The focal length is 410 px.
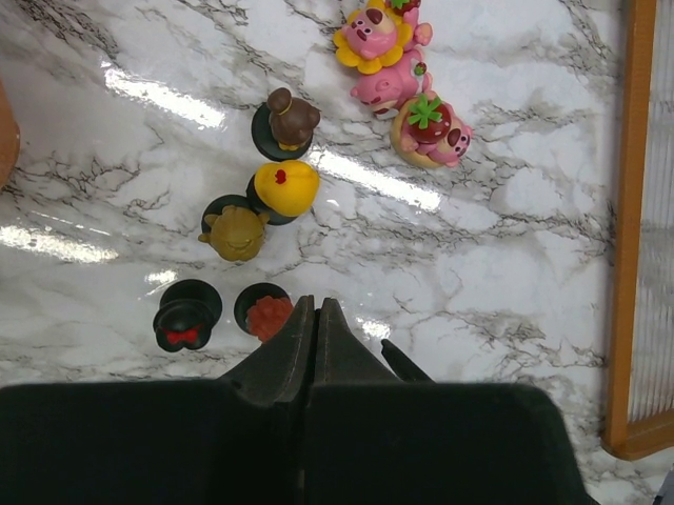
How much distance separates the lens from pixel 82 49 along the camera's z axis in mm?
270

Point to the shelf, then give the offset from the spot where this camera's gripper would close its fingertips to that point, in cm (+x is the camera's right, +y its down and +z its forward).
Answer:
(632, 210), offset (29.0, -6.4, 24.7)

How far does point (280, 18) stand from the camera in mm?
298

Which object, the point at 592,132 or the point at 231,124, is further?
the point at 592,132

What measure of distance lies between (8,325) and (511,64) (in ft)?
1.47

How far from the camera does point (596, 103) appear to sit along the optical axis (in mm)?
387

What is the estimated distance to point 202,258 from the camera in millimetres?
321

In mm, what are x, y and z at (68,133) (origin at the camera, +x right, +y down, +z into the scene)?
(-185, -85, 278)

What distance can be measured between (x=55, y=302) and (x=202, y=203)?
0.13 m

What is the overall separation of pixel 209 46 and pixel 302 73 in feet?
0.23

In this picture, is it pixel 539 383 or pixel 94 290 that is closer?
pixel 94 290

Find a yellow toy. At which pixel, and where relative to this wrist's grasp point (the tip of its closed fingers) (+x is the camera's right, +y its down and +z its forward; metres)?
[286,189], offset (-0.028, -0.063, 0.118)

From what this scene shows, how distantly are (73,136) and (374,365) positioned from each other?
29.1 cm

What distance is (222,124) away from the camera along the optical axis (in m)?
0.30

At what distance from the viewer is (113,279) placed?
306mm

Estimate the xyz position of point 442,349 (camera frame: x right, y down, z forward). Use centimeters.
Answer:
(10.0, 9.0, 40.1)

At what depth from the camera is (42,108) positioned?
271mm

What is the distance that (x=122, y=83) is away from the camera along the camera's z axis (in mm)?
280
